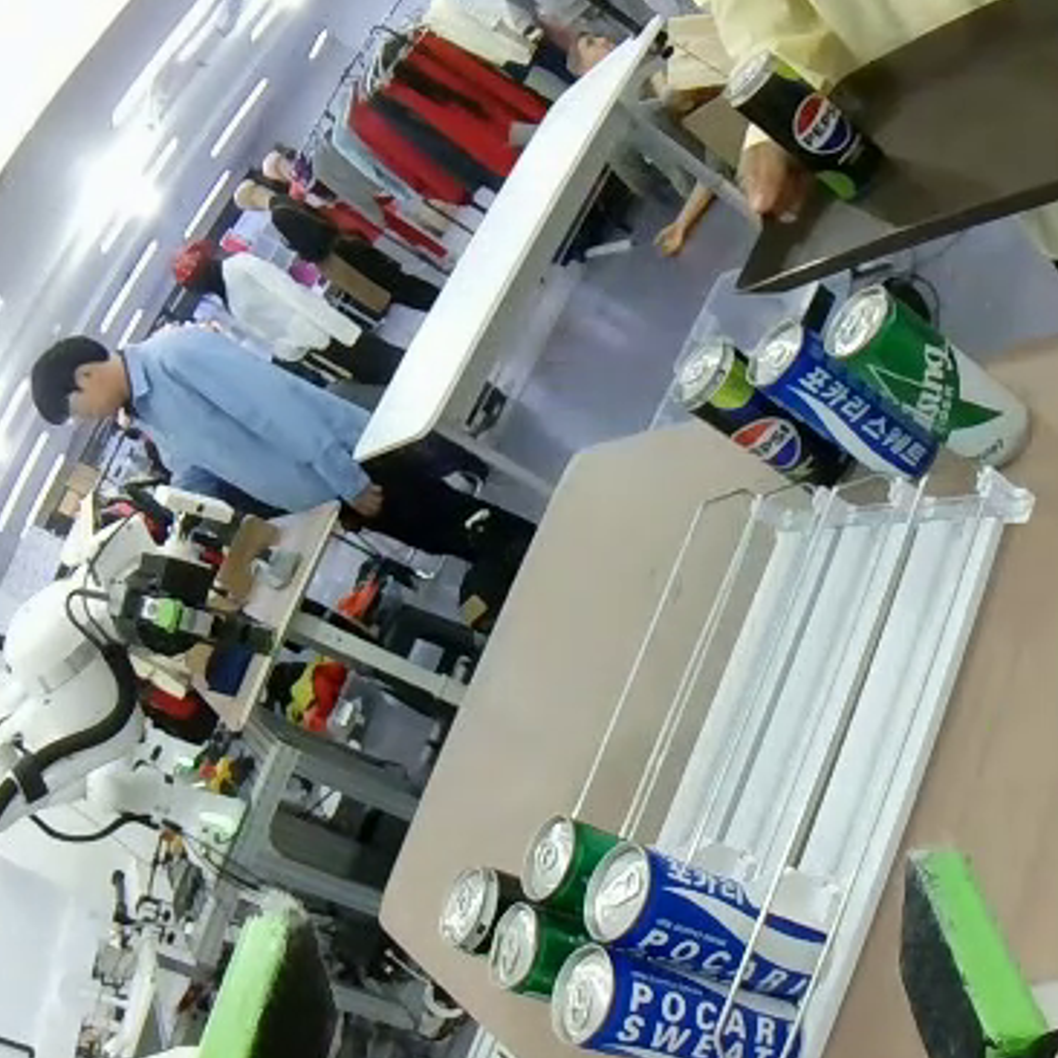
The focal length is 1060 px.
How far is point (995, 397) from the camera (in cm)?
61.7
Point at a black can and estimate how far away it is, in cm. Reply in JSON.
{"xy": [779, 102], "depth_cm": 62.3}
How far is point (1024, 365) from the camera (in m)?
0.658
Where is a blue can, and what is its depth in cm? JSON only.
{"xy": [617, 1004], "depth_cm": 48.4}
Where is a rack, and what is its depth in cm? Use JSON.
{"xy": [779, 781], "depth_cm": 66.6}
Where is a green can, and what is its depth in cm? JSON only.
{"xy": [880, 339], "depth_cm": 58.6}
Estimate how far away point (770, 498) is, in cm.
79.0
